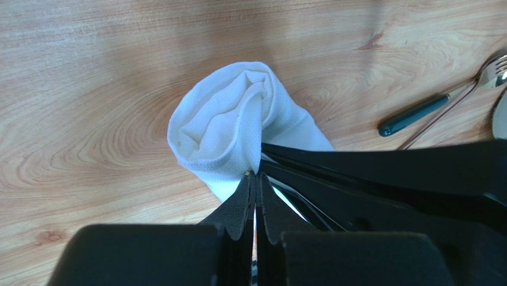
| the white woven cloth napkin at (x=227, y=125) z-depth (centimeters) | 14.0 |
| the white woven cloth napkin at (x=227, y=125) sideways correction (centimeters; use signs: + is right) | -1.6 |
